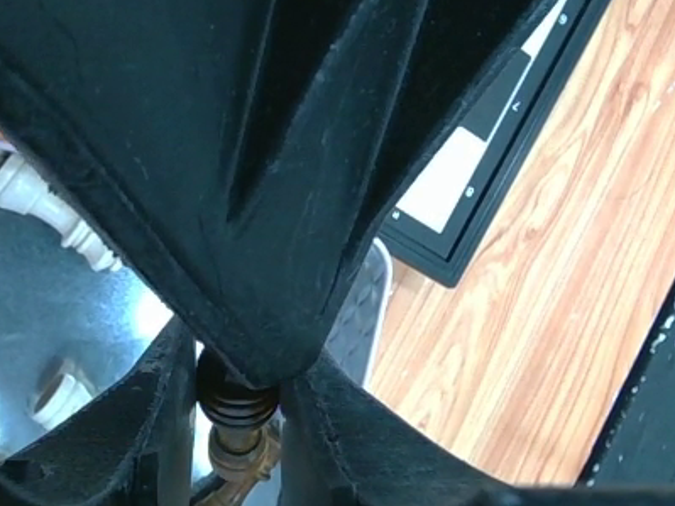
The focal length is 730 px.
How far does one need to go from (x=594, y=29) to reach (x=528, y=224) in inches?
3.00

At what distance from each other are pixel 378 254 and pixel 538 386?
12.3 cm

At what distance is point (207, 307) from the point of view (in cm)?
8.4

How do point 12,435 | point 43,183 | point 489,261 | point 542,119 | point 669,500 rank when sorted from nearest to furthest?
point 669,500 → point 43,183 → point 12,435 → point 542,119 → point 489,261

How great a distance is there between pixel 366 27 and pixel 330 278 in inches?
1.40

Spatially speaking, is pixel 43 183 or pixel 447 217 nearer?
pixel 43 183

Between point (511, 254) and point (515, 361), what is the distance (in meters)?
0.044

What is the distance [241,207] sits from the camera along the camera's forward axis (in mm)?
79

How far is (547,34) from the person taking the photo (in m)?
0.271

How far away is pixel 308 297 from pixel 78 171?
0.140 feet

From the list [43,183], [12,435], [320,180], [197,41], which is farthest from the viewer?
[12,435]

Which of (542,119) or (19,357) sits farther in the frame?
(542,119)

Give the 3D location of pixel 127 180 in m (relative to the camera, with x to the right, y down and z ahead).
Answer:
(-0.019, -0.007, 0.065)

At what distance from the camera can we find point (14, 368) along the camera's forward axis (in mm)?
236

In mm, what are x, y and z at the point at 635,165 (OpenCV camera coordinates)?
(121, -36, 318)

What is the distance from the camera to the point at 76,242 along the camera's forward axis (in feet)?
0.736

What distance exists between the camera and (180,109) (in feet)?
0.219

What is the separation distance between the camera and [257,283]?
8.8 cm

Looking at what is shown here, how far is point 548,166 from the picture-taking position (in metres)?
0.303

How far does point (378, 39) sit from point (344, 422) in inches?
1.82

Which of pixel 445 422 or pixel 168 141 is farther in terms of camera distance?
pixel 445 422

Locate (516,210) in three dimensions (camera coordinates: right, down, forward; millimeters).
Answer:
(70, -17, 300)

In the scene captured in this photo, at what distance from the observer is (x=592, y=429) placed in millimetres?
328
